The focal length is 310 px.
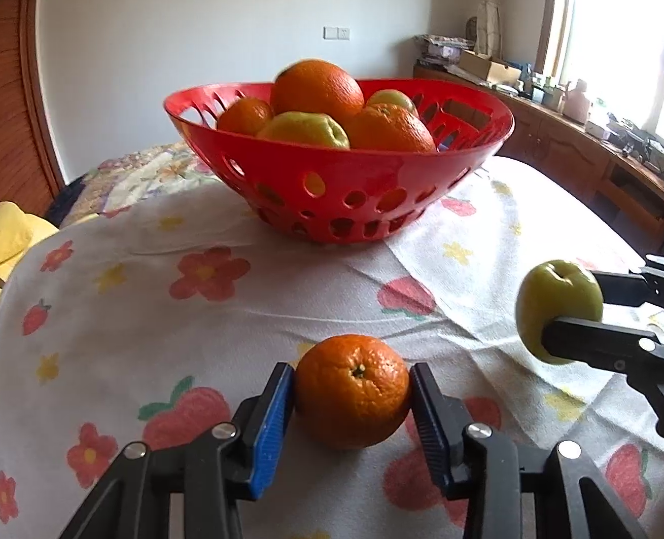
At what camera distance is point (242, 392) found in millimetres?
136

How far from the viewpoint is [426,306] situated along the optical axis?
178mm

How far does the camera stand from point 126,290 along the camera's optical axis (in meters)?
0.182

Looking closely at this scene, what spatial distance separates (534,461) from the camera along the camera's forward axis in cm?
5.9

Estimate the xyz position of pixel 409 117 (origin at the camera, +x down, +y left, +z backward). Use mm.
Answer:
(-102, -49, -186)

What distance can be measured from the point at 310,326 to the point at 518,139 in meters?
1.580

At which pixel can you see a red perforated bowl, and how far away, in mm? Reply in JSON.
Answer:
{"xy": [341, 193], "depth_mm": 146}

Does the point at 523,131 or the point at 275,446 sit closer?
the point at 275,446

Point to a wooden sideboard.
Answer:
(610, 167)

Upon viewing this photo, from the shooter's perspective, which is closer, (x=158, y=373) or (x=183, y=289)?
(x=158, y=373)

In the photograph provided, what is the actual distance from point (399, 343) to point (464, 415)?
79 mm

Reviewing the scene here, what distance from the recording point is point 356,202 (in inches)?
6.18

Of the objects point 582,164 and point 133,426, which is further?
point 582,164

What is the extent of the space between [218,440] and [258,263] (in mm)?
143

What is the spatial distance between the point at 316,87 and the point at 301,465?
0.247 m

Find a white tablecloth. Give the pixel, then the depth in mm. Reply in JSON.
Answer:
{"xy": [164, 320], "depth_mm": 166}

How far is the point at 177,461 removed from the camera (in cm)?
6.5

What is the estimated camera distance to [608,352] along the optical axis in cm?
8.2

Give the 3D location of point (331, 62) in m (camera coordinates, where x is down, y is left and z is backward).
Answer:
(-1.365, 0.029, -1.720)

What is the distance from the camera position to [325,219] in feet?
0.578
